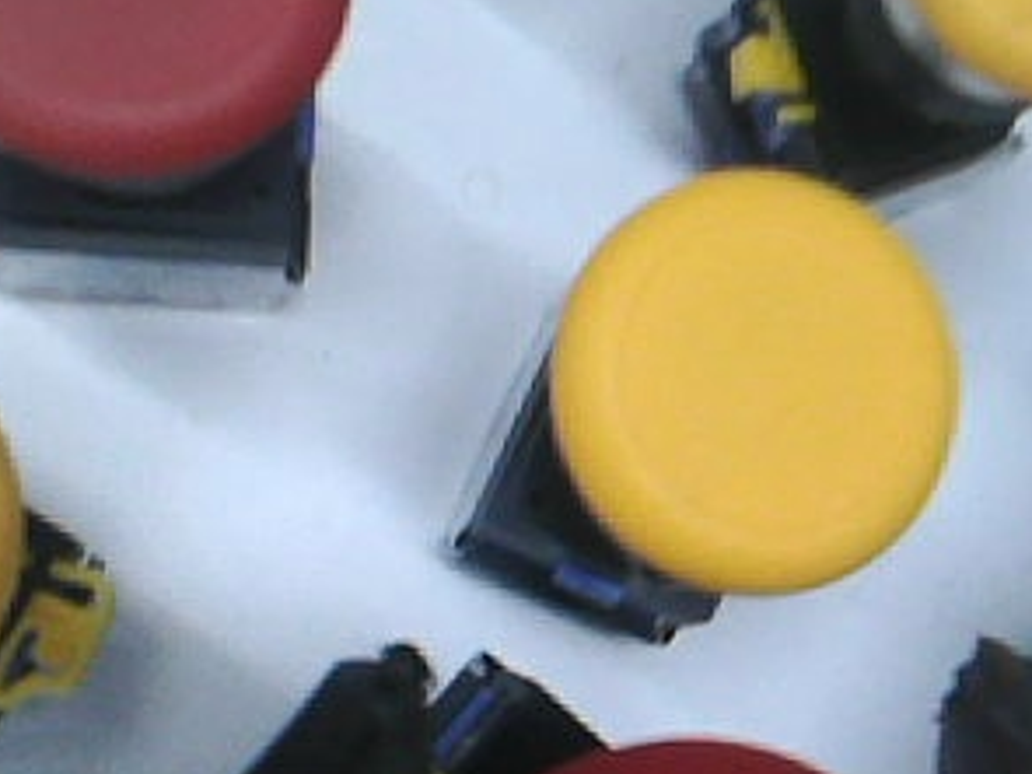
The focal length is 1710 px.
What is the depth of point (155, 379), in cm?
21.3
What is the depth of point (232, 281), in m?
0.20
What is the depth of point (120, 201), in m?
0.18
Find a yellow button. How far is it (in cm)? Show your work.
Pixel: (757, 348)
Endpoints: (689, 579), (821, 183)
Span in pixels = sqrt((821 - 689)**2 + (579 - 183)**2) = 417 px
Physical span ~ 3.8 cm
Distance = focal length * physical span / span in pixels = 1710 * 3.8 / 417 = 15.6 cm
